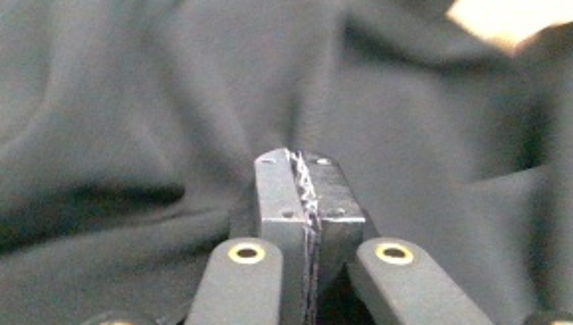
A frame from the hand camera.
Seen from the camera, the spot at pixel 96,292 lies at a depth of 10 centimeters.
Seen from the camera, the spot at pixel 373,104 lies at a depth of 18 centimeters.
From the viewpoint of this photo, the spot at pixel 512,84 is 21 centimeters away.
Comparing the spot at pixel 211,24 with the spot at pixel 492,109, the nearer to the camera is the spot at pixel 211,24.
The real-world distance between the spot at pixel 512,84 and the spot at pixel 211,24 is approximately 15 centimeters.
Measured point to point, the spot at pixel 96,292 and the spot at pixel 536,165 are 19 centimeters apart.
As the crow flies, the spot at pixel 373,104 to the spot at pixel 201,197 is 9 centimeters.
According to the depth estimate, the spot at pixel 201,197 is 14 centimeters from the camera.
